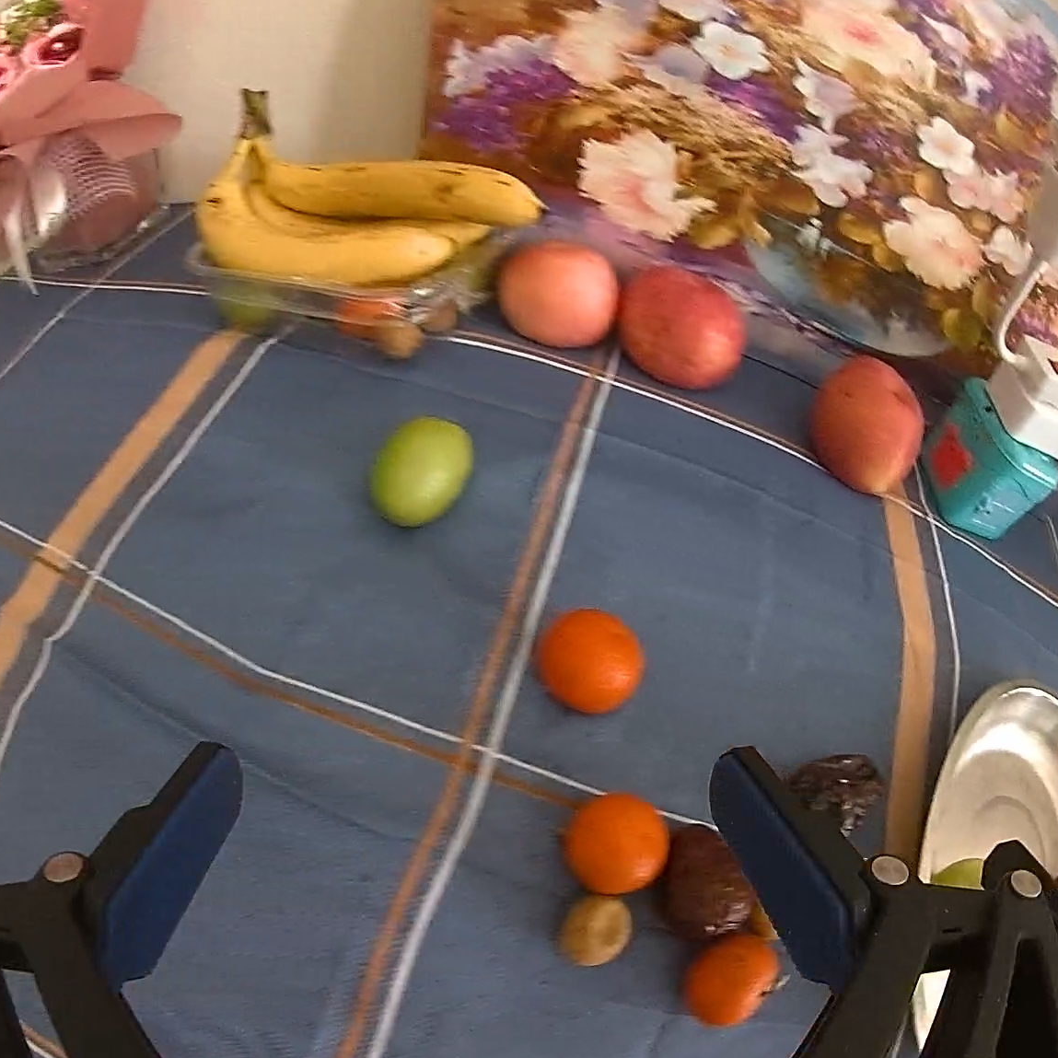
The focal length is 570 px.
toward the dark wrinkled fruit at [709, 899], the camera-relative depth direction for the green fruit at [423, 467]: closer
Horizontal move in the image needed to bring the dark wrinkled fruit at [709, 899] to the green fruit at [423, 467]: left.
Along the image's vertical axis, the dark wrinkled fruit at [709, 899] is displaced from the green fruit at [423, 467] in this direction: down.
